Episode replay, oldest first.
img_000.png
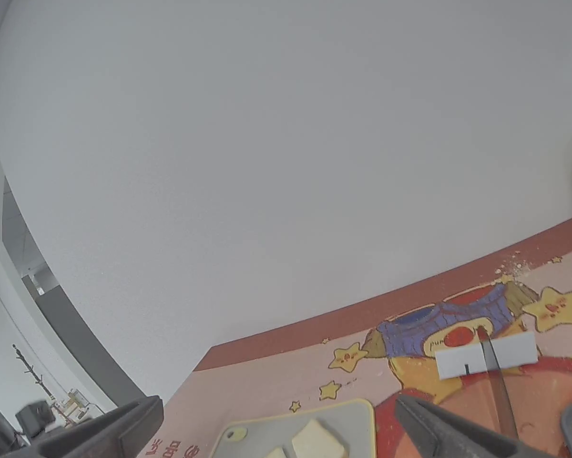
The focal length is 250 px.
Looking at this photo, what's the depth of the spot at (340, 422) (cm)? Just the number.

15.5

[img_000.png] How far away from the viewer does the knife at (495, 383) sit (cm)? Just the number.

12.4

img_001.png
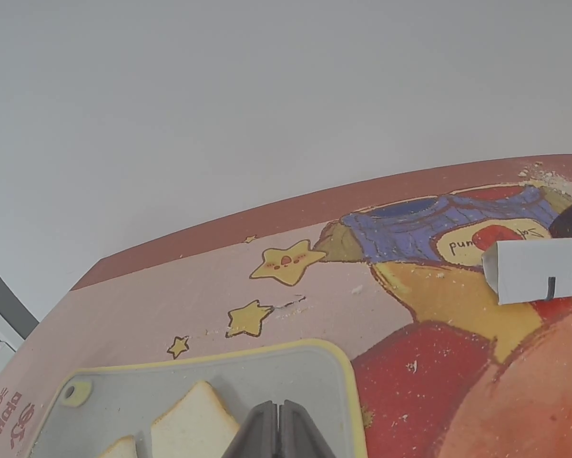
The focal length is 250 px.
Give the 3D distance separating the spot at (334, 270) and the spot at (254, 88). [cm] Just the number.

25.2

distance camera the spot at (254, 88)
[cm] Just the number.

29.9

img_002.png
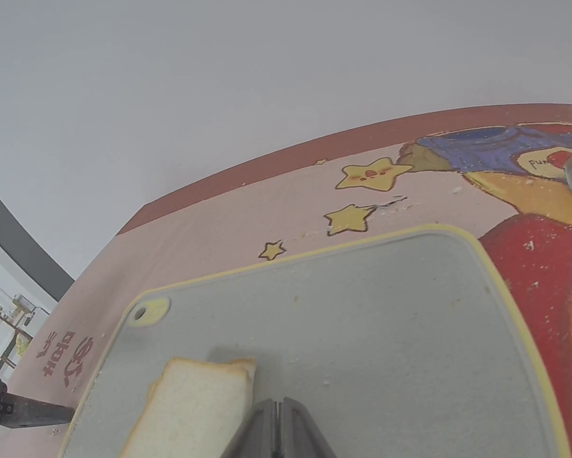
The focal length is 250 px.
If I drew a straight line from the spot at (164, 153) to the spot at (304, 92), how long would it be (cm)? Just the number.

33.4

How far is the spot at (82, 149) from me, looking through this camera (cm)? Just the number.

56.2

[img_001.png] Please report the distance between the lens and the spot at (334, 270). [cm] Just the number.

18.2

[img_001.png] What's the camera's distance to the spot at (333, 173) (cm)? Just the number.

33.6

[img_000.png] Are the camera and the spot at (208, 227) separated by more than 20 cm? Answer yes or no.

yes

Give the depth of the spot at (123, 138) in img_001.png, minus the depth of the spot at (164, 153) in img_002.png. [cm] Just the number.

-15.7

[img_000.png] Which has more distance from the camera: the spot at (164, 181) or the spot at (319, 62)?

spot at (164, 181)

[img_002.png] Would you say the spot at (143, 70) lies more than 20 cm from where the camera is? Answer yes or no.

yes

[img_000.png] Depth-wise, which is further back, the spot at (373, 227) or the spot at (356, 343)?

spot at (373, 227)

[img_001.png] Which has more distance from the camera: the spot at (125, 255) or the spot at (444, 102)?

spot at (125, 255)

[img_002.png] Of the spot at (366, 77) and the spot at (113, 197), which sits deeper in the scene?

spot at (113, 197)

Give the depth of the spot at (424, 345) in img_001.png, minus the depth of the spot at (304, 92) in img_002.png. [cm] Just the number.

-24.8

